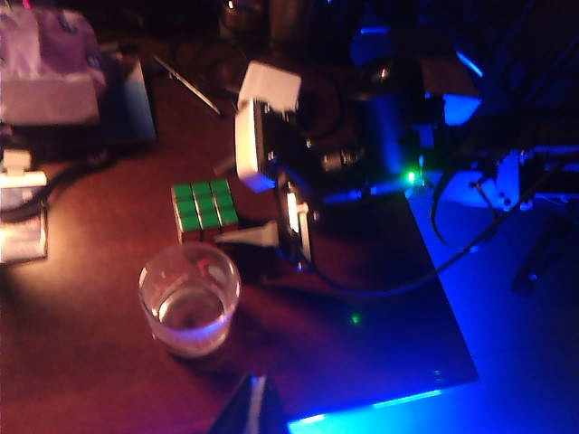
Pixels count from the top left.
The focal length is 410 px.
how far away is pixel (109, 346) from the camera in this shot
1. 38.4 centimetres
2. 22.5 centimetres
1
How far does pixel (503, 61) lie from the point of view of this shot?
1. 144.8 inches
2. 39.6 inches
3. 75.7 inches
3
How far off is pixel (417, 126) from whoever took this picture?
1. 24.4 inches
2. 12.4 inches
2
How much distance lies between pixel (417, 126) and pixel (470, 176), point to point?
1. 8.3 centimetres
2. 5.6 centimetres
2
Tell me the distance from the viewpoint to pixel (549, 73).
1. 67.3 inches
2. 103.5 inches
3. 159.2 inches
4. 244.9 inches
1
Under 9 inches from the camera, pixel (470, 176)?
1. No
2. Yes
1
